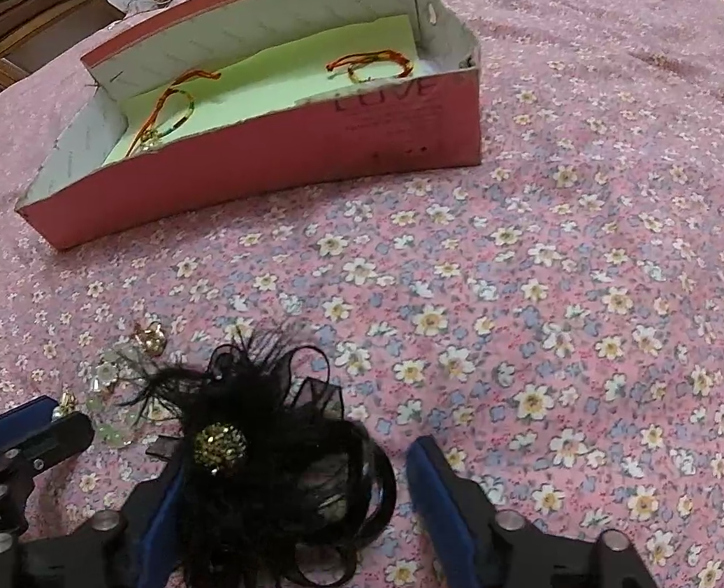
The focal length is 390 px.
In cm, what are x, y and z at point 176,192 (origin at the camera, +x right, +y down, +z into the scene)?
(-9.3, -5.5, 18.1)

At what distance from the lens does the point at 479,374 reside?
11.6cm

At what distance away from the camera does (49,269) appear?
0.673 ft

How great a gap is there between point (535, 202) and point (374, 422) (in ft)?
0.36

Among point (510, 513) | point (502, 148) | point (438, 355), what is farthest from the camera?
point (502, 148)

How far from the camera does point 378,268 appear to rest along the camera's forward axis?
5.74 inches

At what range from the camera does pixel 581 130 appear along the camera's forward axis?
0.555 feet

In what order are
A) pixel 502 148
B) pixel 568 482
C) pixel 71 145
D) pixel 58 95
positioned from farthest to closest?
pixel 58 95, pixel 71 145, pixel 502 148, pixel 568 482

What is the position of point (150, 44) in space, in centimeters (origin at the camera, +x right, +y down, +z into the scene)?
(-15.8, -21.1, 23.6)

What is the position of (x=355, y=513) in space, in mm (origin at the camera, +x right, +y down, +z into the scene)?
(0, 58, 92)

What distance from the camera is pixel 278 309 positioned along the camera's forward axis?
5.65 inches

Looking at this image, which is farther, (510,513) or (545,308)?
(545,308)

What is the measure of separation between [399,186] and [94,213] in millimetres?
169

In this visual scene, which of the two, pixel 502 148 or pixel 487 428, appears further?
pixel 502 148

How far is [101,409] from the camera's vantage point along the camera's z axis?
0.14 m

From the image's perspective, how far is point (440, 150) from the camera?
17.1 cm

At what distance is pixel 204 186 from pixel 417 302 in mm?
121

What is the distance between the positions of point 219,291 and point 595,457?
0.15 m

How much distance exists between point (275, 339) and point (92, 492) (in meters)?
0.10

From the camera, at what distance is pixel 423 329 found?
0.13 m

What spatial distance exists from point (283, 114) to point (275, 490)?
0.14m

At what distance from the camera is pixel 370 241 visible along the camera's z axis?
155 millimetres

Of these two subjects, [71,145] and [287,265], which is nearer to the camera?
[287,265]
